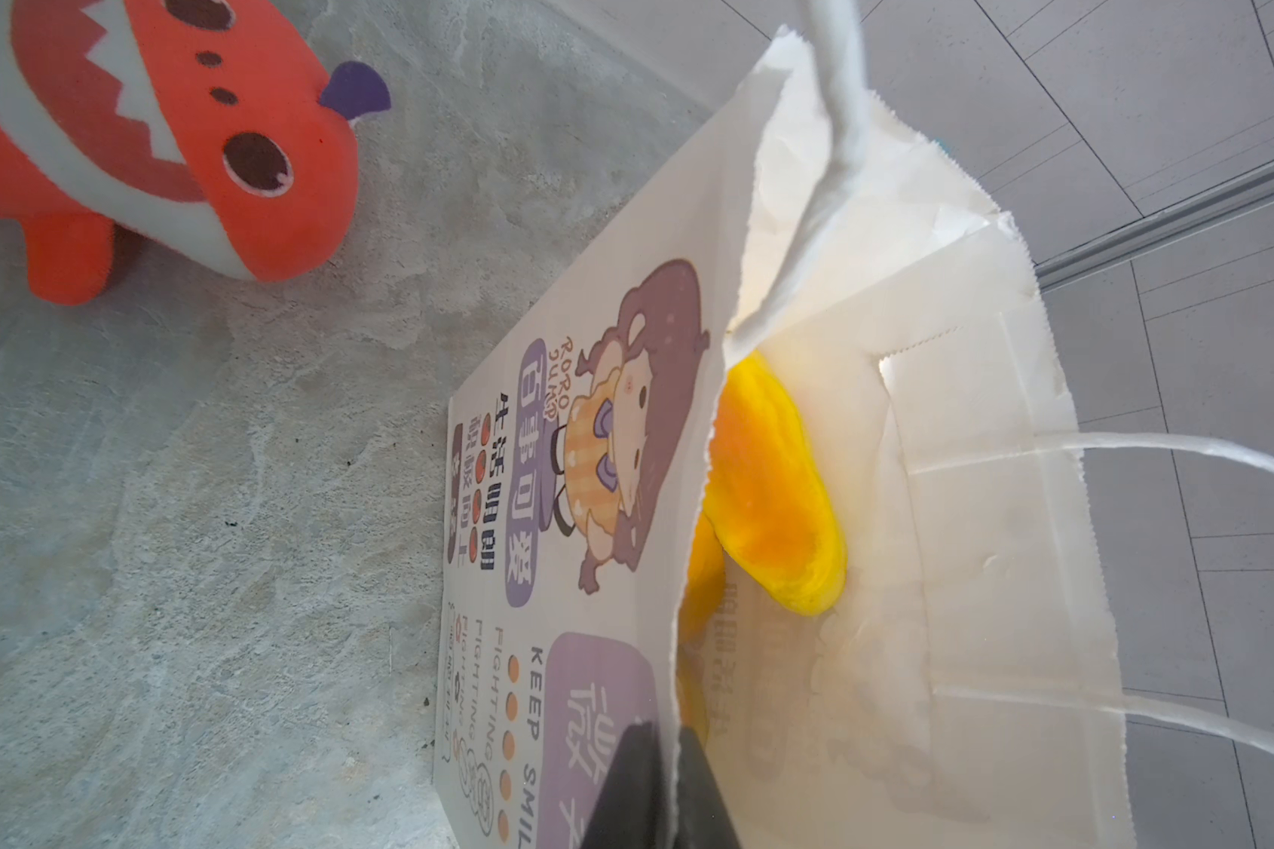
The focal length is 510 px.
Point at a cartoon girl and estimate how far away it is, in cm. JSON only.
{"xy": [621, 431], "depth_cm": 11.1}
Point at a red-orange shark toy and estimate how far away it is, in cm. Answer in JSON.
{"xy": [154, 107], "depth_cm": 19.1}
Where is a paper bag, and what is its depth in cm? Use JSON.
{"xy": [877, 776], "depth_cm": 18.7}
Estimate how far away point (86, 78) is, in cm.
18.4
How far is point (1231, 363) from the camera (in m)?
0.631
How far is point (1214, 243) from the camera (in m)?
0.663
